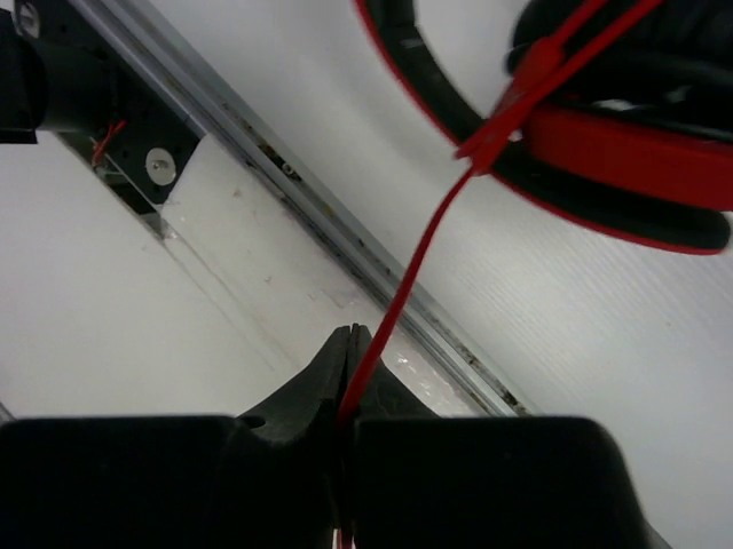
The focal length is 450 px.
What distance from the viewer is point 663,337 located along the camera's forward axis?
255 mm

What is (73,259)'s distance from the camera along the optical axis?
1.470 feet

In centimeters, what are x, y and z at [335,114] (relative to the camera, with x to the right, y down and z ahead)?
(-2.2, -10.8, 29.8)

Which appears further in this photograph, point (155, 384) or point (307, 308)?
point (155, 384)

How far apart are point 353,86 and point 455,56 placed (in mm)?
67

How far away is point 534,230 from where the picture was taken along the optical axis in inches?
10.54

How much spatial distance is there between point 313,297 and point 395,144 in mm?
128

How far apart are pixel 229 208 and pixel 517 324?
226mm

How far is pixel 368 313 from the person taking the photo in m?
0.326

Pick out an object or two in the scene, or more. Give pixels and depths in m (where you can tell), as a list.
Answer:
- headphones [619,150]: 0.117 m
- cable [424,245]

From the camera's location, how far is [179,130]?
1.125 ft

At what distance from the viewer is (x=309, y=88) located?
11.81 inches

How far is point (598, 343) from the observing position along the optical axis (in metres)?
0.270

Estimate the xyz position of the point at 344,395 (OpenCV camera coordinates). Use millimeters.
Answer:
(-5, 23, 90)

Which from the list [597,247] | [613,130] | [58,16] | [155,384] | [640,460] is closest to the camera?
[613,130]

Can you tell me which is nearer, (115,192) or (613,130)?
(613,130)

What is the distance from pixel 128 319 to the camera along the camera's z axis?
439 mm

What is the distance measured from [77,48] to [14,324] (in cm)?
35.5
